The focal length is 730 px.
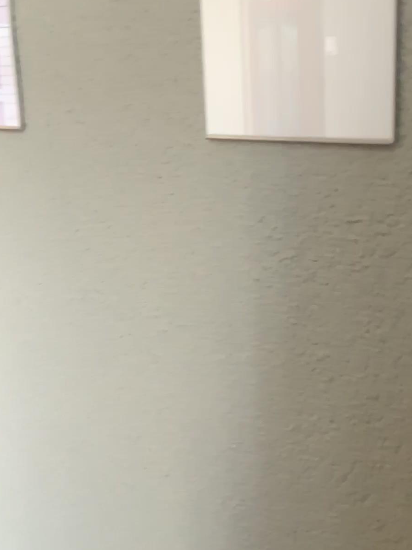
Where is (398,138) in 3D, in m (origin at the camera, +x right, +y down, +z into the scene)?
(0.16, -0.12, 0.61)

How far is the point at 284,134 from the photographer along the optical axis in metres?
0.68

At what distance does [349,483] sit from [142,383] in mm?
296

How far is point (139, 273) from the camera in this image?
879 millimetres

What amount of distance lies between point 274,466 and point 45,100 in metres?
0.53

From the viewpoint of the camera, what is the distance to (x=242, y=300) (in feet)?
2.55

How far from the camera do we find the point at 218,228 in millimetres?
776

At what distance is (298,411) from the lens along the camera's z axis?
0.76m

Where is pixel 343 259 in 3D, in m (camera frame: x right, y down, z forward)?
(0.13, -0.01, 0.68)

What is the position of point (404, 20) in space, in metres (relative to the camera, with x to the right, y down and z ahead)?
(0.16, -0.21, 0.58)

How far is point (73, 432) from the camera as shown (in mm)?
1052

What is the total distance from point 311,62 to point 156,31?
0.20 meters

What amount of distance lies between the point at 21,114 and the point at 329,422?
0.56 meters

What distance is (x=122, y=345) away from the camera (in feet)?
3.06

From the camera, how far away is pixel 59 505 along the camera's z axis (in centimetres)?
113

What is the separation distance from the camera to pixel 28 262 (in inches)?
40.7
